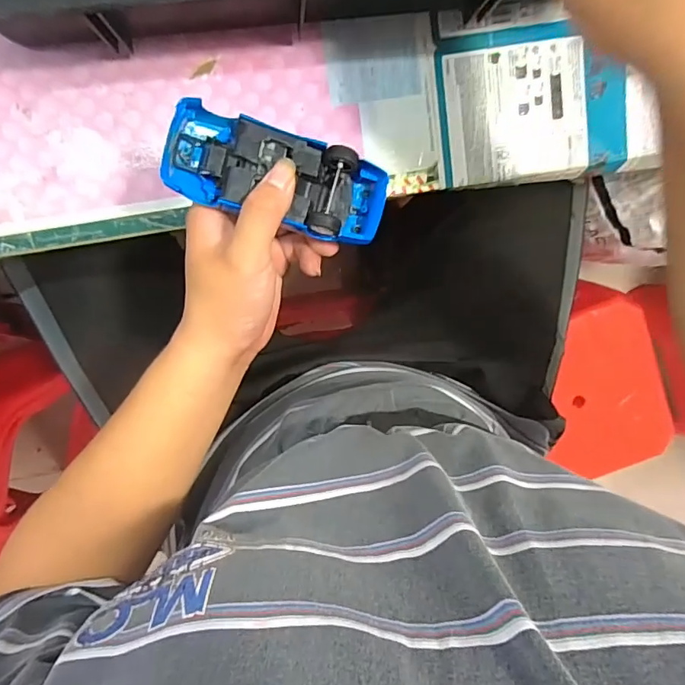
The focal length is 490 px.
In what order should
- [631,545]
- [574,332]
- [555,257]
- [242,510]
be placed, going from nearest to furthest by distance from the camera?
[631,545], [242,510], [555,257], [574,332]

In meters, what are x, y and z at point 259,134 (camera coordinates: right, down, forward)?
(-0.049, -0.120, 0.281)

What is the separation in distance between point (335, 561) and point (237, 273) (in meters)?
0.161

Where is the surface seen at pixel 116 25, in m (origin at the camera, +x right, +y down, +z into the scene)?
(-0.160, -0.224, 0.336)

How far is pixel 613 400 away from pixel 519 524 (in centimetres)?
63.6

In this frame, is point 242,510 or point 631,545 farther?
point 242,510

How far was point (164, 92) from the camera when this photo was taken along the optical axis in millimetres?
361

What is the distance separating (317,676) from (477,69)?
16.26 inches

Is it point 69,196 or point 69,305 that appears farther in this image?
point 69,305

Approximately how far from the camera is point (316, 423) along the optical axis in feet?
1.206

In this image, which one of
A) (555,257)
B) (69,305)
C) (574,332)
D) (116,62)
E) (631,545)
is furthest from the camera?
(574,332)

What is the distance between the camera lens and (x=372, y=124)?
38.5 cm

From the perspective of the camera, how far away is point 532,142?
15.87 inches

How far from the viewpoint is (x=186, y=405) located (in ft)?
0.998

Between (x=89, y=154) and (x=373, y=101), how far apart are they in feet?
0.726

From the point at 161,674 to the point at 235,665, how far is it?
3.2cm

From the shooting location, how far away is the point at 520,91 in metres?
0.396

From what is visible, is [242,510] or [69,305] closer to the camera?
[242,510]

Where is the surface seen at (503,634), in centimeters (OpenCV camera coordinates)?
(6.3, 11.5, 19.6)

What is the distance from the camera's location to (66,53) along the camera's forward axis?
0.354 meters

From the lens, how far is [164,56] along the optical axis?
36.0 cm

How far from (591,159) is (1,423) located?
77.4 cm

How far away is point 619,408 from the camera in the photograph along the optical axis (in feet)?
2.610
